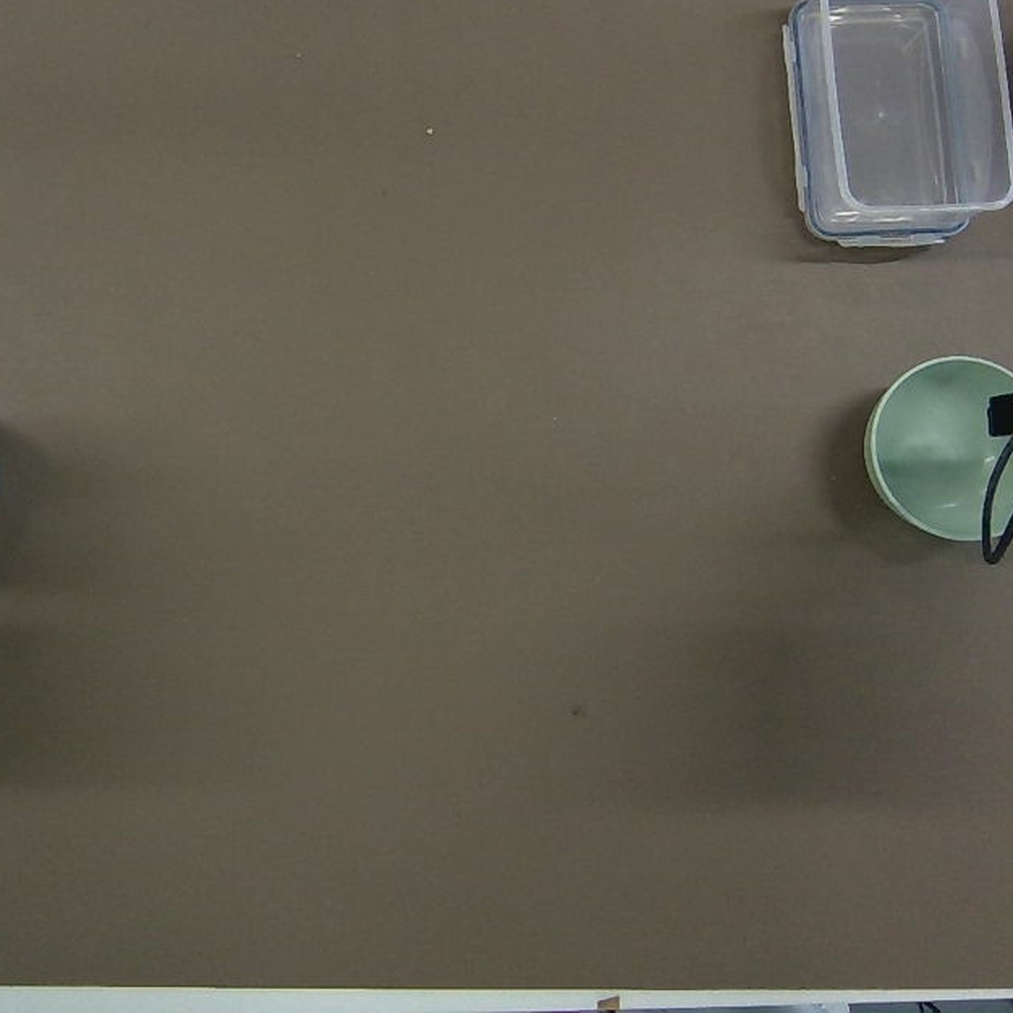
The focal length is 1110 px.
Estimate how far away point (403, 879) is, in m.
0.820
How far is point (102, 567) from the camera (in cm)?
84.7
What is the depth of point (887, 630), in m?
0.840
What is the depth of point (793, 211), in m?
0.876
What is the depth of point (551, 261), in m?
0.877
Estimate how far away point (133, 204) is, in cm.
88.2
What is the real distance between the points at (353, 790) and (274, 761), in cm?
6.3
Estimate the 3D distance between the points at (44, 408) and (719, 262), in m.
0.542
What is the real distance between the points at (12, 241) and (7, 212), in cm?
2.4
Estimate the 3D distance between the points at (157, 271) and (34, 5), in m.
0.240
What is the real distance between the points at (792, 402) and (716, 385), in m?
0.061
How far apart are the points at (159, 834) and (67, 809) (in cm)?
7.2
